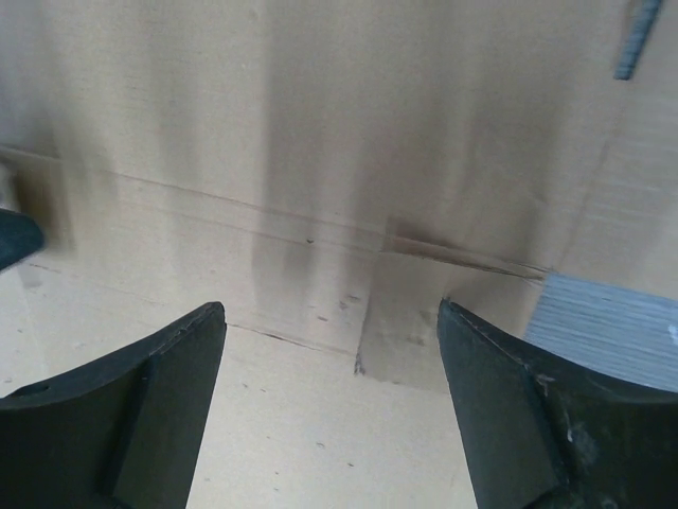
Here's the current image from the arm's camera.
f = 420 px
<question>Nearer to camera: pixel (653,64), or pixel (46,297)?</question>
<answer>pixel (653,64)</answer>
<question>What's the distance from my viewpoint to pixel (589,110), in meters?</question>
<answer>0.12</answer>
<question>i need the depth for pixel (606,50)
Report lengths in meters.</question>
<answer>0.11</answer>
<question>How much distance lies between pixel (249,81) and pixel (582,299), point to point, in meters?</question>
<answer>0.14</answer>
<question>What's the camera's distance to pixel (582,299), in meters?</question>
<answer>0.14</answer>
<question>How far does pixel (46,297) sit from pixel (485,330), in meters?</question>
<answer>0.23</answer>
